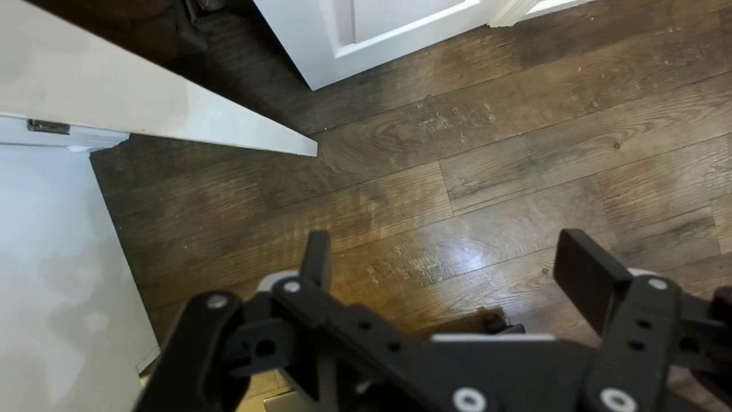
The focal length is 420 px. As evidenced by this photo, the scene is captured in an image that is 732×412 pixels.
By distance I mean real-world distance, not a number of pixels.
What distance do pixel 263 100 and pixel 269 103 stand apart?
16 mm

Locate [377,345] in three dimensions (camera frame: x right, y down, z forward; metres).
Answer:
(0.002, 0.028, 0.086)

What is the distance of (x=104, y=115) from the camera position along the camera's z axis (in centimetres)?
18.1

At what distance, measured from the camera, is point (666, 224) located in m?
1.106

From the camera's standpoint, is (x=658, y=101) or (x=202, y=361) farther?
(x=658, y=101)

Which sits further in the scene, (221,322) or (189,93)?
(189,93)

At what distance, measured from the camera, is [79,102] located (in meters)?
0.163

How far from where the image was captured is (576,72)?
105.9 cm

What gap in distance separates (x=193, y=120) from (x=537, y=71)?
0.991m

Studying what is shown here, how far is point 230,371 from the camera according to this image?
10.3 cm

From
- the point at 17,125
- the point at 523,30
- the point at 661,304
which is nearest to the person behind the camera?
the point at 661,304

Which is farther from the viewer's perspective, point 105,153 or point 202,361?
point 105,153

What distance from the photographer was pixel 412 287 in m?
1.116

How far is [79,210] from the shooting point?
0.963 m

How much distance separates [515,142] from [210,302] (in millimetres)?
1074

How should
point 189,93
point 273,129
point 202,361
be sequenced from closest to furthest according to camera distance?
point 202,361 → point 189,93 → point 273,129

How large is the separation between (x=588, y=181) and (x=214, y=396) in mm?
1180

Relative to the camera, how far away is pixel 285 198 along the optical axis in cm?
108.1

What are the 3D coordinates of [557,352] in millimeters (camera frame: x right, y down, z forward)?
(42, 32, 93)

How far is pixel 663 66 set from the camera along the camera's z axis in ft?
3.478

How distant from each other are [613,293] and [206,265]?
1.099 meters

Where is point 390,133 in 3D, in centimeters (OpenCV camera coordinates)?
(5.6, -18.7, 106.8)

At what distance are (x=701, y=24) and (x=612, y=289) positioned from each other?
1287mm
